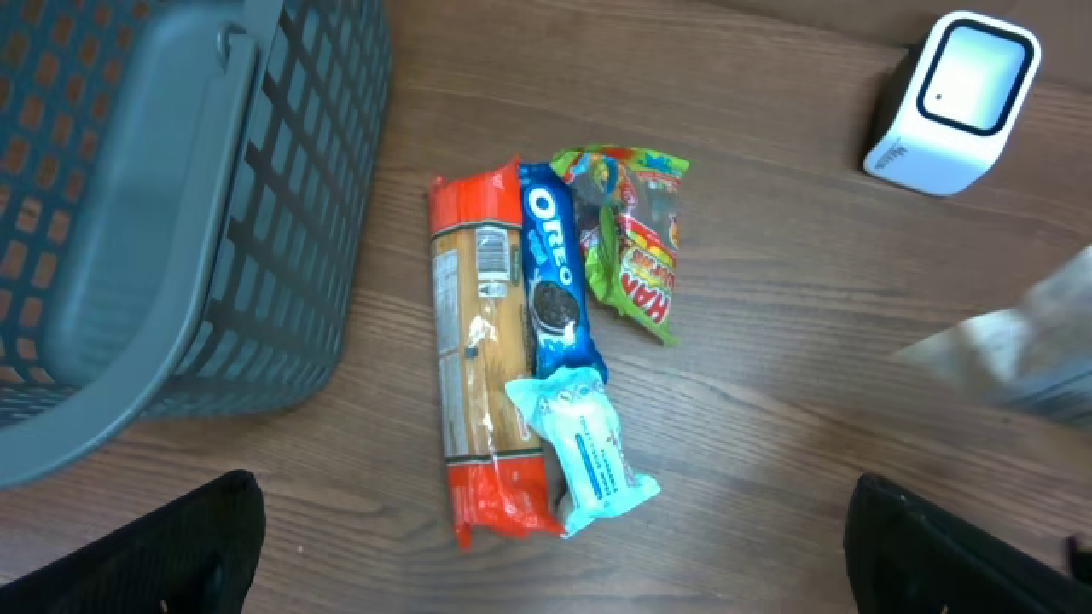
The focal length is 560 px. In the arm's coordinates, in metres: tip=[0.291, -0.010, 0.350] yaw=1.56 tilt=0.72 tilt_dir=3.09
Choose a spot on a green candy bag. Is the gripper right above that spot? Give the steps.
Green candy bag: pixel (623, 179)
Spot straight below the gripper: (526, 470)
Gap right in the image ≈ 0.070 m
Gap up in the image ≈ 0.217 m
Image right, in the arm's axes = (cos(yaw), sin(yaw)) = (cos(1.56), sin(1.56)) = (0.011, 1.000)
Image up, in the arm's axes = (-sin(yaw), cos(yaw)) = (-1.000, 0.011)
Move = gap right * image right + gap up * image up = 0.070 * (0.011, 1.000) + 0.217 * (-1.000, 0.011) = (-0.216, 0.072) m
Target = tip + move = (0.291, -0.010) + (-0.216, 0.072) = (0.075, 0.062) m
Distance to move = sqrt((-0.216)^2 + 0.072^2) = 0.228 m
Lined up (within 0.02 m)? 0.228 >= 0.02, so no
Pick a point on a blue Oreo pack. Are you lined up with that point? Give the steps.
Blue Oreo pack: pixel (551, 258)
Spot straight below the gripper: (526, 470)
Gap right in the image ≈ 0.017 m
Gap up in the image ≈ 0.164 m
Image right, in the arm's axes = (cos(yaw), sin(yaw)) = (cos(1.56), sin(1.56)) = (0.011, 1.000)
Image up, in the arm's axes = (-sin(yaw), cos(yaw)) = (-1.000, 0.011)
Move = gap right * image right + gap up * image up = 0.017 * (0.011, 1.000) + 0.164 * (-1.000, 0.011) = (-0.164, 0.019) m
Target = tip + move = (0.291, -0.010) + (-0.164, 0.019) = (0.127, 0.009) m
Distance to move = sqrt((-0.164)^2 + 0.019^2) = 0.165 m
Lined up (within 0.02 m)? 0.165 >= 0.02, so no
